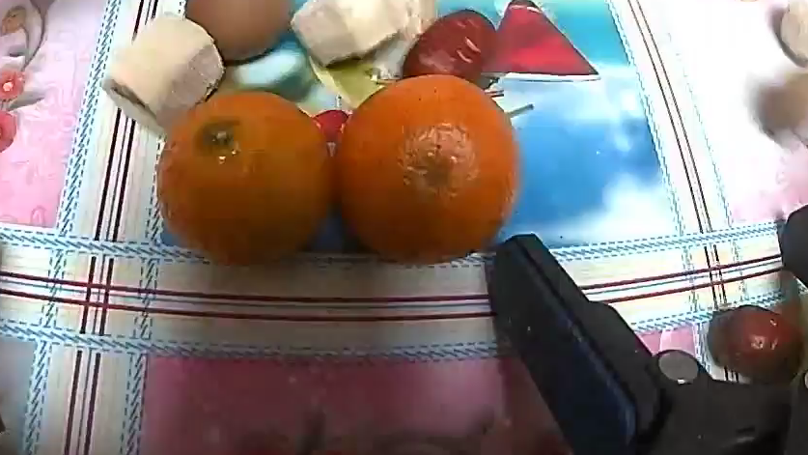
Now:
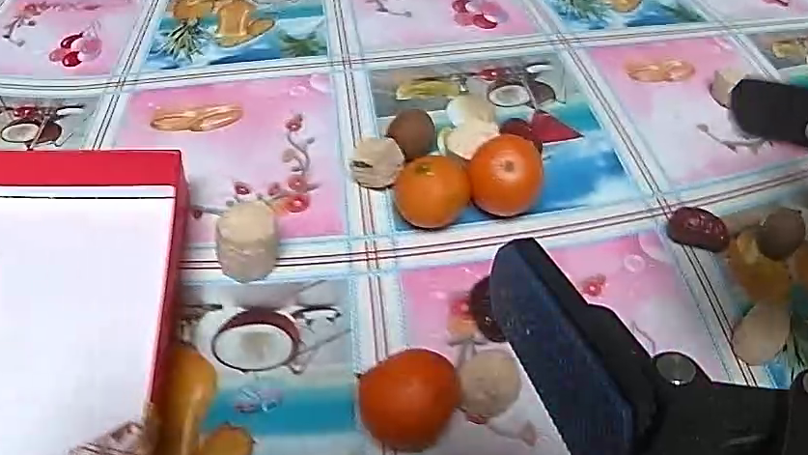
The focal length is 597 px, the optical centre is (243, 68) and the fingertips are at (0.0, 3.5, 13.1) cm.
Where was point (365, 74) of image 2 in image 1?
out of view
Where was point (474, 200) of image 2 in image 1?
[340, 210]
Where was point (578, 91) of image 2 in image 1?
out of view
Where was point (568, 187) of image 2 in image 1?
[555, 190]
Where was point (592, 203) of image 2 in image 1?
[593, 240]
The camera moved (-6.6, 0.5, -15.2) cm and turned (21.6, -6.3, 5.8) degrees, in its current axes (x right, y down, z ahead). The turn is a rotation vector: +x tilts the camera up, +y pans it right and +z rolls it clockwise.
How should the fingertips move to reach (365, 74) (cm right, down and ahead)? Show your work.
Same point in image 1: out of view, so can't triangulate
Estimated depth ≈ 34.9 cm
Right of the camera = (x - centre x) * depth / focal length = (365 - 243) * 34.9 / 597 = 7.1 cm
Down from the camera = (y - centre y) * depth / focal length = (74 - 68) * 34.9 / 597 = 0.4 cm
Offset = (right, down, depth) - fingertips = (7.1, 0.4, 34.9) - (0.0, 3.5, 13.1) = (7.1, -3.1, 21.8) cm
If I closed now, would that point be between the fingertips? no
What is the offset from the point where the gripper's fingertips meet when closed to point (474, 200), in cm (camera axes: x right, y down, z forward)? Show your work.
Same point in image 1: (340, 210)
Lens distortion: large, but it has little effect on this depth
With the camera's turn undone = (340, 210) rotated by (-21.6, 6.3, -5.8) degrees = (465, 477)
Shift in y = 477 - 200 = 277 px
Pixels from centre = 477 - 68 = 409 px
Depth = (focal length * move down - pixels from centre * move ahead) / shift = (597 * 0.5 - 409 * (-15.2)) / 277 = (298.5 - (-6216.8)) / 277 = 6515.3 / 277 = 23.5 cm
Right of the camera ≈ 9.8 cm
Down from the camera ≈ 5.6 cm
Offset = (right, down, depth) - fingertips = (9.8, 5.6, 23.5) - (0.0, 3.5, 13.1) = (9.8, 2.1, 10.4) cm
If I closed now, would that point be between the fingertips? no
